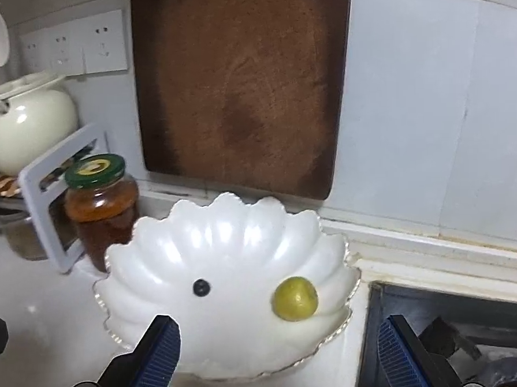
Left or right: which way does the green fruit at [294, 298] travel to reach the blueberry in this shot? left
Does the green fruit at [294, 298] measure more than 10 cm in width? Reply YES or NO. NO
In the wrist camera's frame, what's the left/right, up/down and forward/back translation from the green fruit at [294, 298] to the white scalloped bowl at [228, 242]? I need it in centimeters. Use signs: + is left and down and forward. +8.4, -5.2, +11.5
